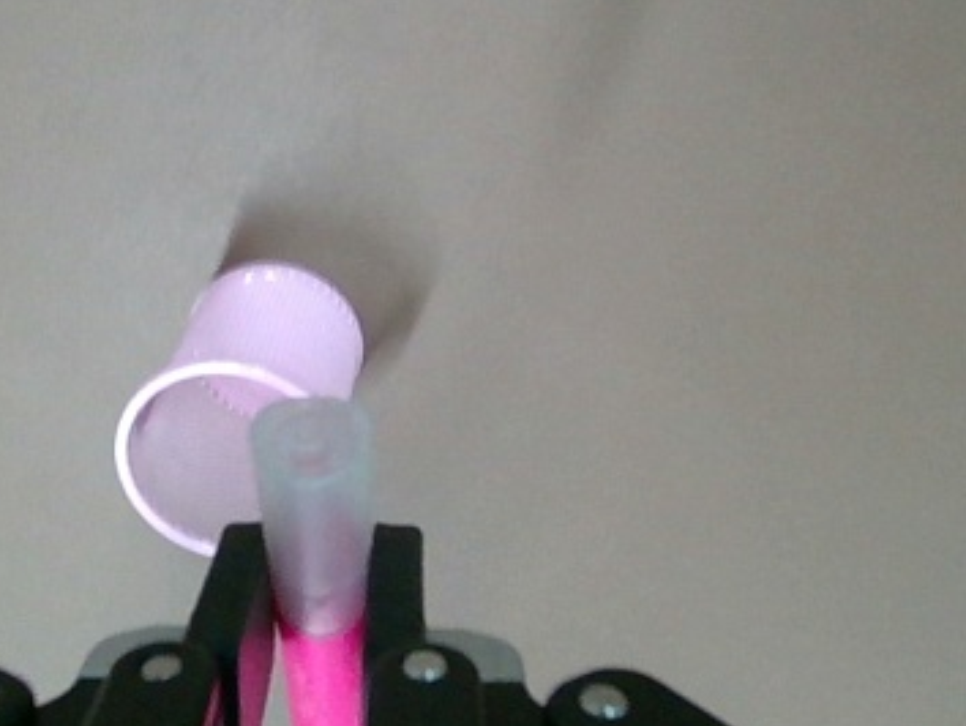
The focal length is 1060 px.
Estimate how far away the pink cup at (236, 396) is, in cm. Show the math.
True size ≈ 12.3 cm
Endpoints: (145, 518), (323, 282)
Apparent size = √((323 - 145)² + (518 - 282)²) = 296 px
Depth = focal length × true size / apparent size = 1060 × 12.3 / 296 = 44.0 cm
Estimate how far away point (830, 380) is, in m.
0.48
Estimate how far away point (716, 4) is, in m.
0.42
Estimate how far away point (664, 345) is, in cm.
48.0
